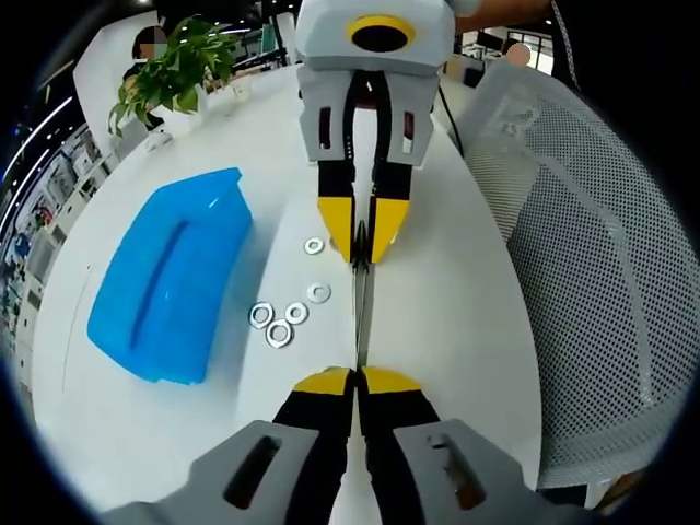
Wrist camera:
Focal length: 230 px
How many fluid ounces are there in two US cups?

16 fluid ounces

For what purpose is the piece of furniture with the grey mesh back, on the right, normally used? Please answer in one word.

Sitting

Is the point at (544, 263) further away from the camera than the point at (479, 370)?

yes

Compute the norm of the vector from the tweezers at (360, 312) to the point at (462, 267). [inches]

3.2

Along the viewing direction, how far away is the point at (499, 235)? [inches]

6.7

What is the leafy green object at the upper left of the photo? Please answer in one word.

Plant

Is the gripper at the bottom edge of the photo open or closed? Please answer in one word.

Closed

